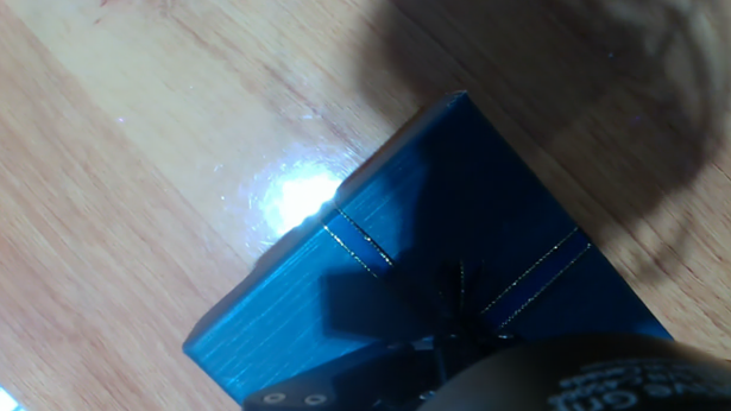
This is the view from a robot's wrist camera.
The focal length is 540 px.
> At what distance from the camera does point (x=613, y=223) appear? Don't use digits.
thirty-two centimetres
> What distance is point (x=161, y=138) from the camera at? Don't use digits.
thirty-two centimetres
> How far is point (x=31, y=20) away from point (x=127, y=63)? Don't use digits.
six centimetres
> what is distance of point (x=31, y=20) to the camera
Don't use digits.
thirty-one centimetres
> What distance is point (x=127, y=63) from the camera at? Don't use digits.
thirty-one centimetres
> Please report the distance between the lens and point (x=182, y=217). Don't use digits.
thirty-two centimetres
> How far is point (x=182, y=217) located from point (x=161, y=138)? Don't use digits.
five centimetres
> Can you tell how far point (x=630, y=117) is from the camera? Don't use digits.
thirty-two centimetres
